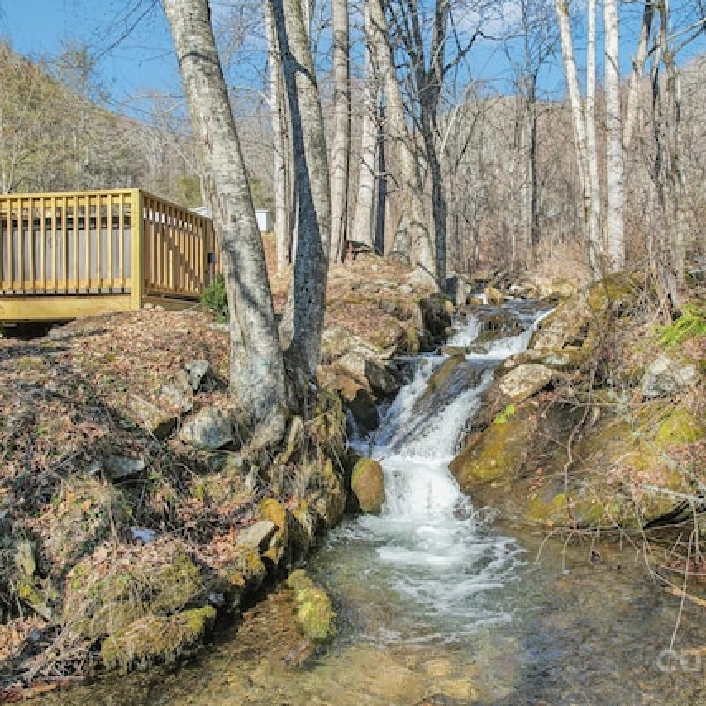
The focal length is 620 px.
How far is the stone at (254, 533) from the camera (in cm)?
524.6
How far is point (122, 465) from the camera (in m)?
5.055
